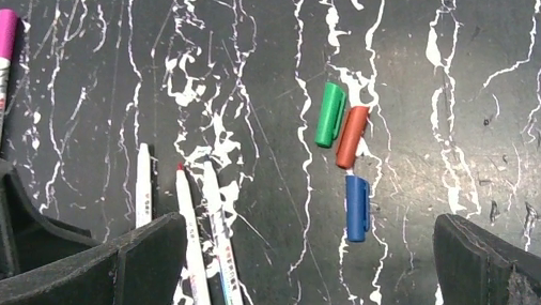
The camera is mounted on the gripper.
Operator: Seen from the wrist camera, if the gripper carried a box over to the purple cap at (6, 25), which way would the gripper move, right or left?
A) left
B) right
Robot: A
Operator: When the wrist drifts left in the image from above the purple cap at (6, 25), is it going toward or away from the blue cap at (356, 185)?
A) toward
B) away from
Robot: B
